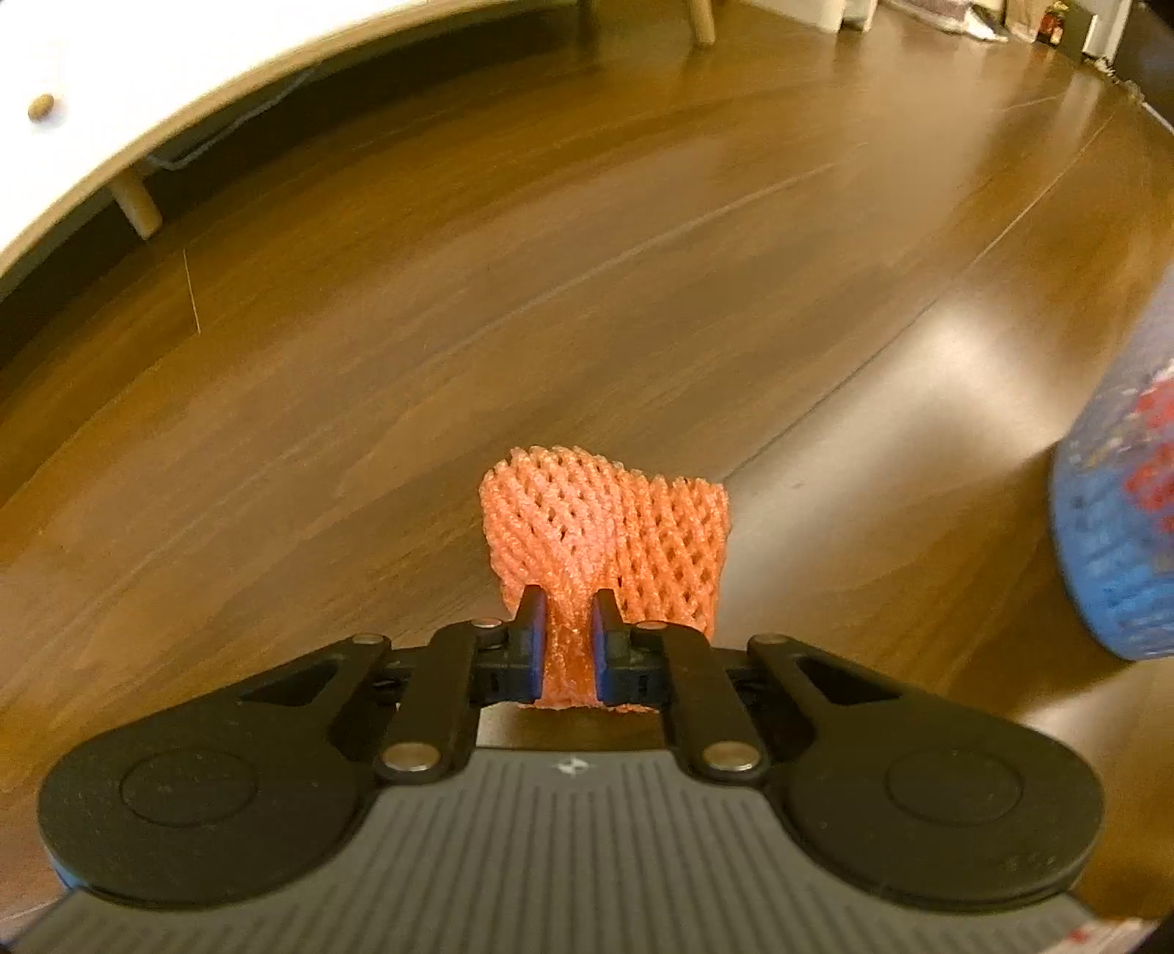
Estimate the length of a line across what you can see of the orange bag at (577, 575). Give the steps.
Actual span ≈ 6.7 cm
Edges: (500, 579), (721, 568)
Span in pixels = sqrt((721 - 500)^2 + (579 - 568)^2) = 221 px
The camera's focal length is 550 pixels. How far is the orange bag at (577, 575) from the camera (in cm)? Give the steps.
Distance from the camera = focal length * actual span / span in pixels = 550 * 6.7 / 221 = 16.7 cm
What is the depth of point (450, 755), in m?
0.060
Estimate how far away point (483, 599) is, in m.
0.214
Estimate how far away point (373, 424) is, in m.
0.257
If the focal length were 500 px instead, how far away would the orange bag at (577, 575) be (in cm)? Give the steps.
Distance from the camera = focal length * actual span / span in pixels = 500 * 6.7 / 221 = 15.2 cm
